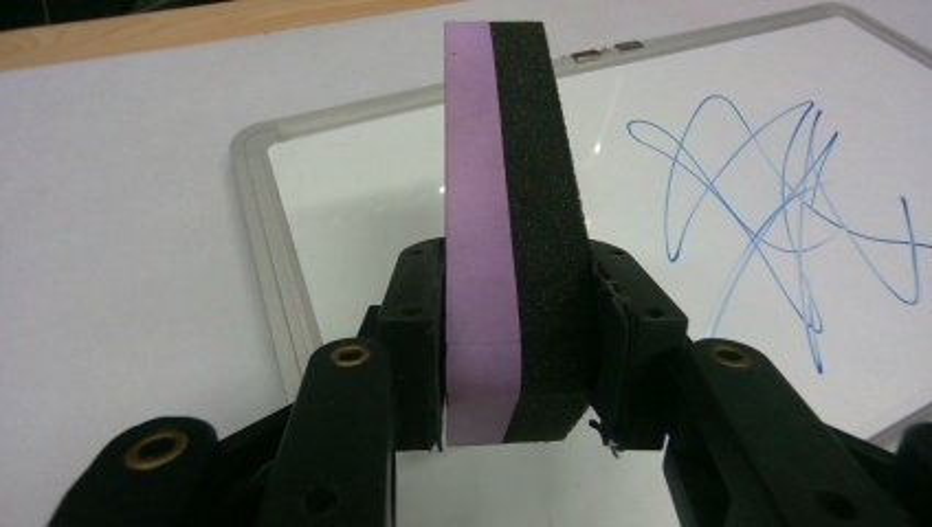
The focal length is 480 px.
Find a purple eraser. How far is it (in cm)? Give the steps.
Position in the image: (484, 326)
Edge pixels: (448, 233), (511, 233)
Span in pixels = 511 − 448 = 63 px
Physical span ≈ 1.2 cm
Distance = focal length × physical span / span in pixels = 480 × 1.2 / 63 = 9.1 cm
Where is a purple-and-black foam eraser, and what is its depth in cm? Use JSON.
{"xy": [522, 354], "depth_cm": 8.4}
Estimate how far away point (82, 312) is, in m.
0.193
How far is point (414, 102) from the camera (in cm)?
27.0
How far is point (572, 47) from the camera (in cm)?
32.4
